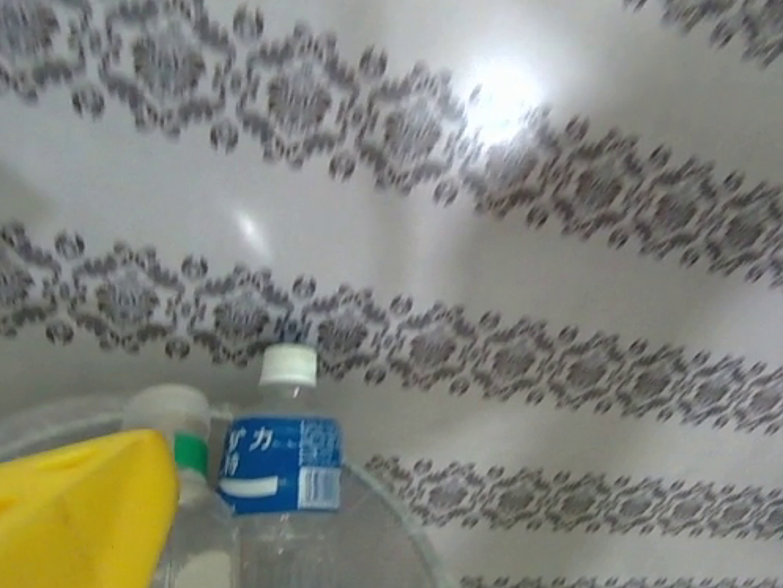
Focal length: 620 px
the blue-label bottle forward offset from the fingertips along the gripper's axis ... 16 cm.
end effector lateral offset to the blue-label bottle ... Left: 10 cm.
